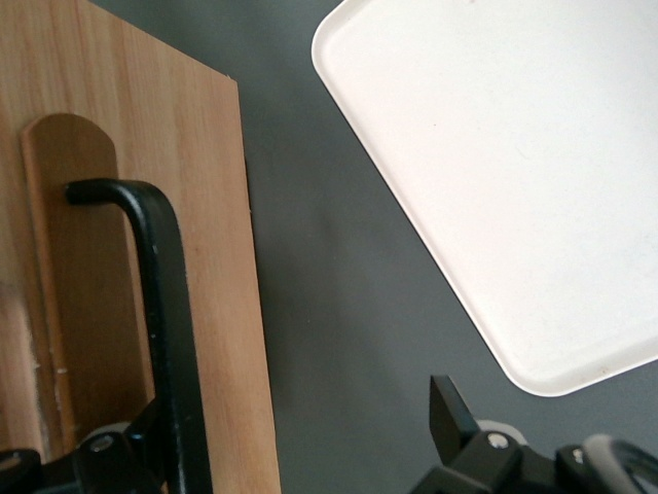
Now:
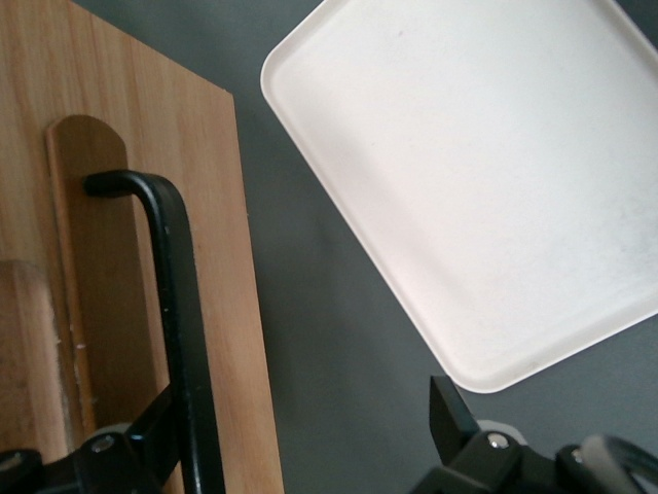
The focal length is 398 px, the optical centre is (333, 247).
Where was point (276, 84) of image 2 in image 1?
[328, 54]
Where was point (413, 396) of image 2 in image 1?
[465, 396]
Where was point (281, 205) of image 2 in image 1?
[328, 187]
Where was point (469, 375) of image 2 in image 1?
[529, 376]
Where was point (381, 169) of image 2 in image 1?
[444, 151]
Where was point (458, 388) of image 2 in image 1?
[515, 390]
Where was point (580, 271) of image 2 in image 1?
out of view
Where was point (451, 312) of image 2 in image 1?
[514, 309]
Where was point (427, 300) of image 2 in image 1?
[487, 295]
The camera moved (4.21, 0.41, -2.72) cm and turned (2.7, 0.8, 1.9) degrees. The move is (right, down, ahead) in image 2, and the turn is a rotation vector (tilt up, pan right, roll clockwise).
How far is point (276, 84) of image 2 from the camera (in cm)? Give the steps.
In image 1: (328, 54)
Lens distortion: small
Corrected for the turn = (328, 54) rotated by (-2.7, -0.8, -1.9) degrees = (317, 77)
Parallax in x = 317 − 276 = 41 px
Pixels from centre = 317 − 333 = -16 px
Depth = (focal length × move right − pixels from centre × move ahead) ÷ parallax = (398 × 4.21 − (-16) × (-2.72)) ÷ 41 = (1675.58 − 43.52) ÷ 41 = 1632.06 ÷ 41 = 39.8 cm
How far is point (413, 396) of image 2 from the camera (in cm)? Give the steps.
In image 1: (465, 396)
Lens distortion: small
Corrected for the turn = (465, 396) rotated by (-2.7, -0.8, -1.9) degrees = (467, 413)
Parallax in x = 467 − 413 = 54 px
Pixels from centre = 467 − 333 = 134 px
Depth = (focal length × move right − pixels from centre × move ahead) ÷ parallax = (398 × 4.21 − 134 × (-2.72)) ÷ 54 = (1675.58 − (-364.48)) ÷ 54 = 2040.06 ÷ 54 = 37.8 cm
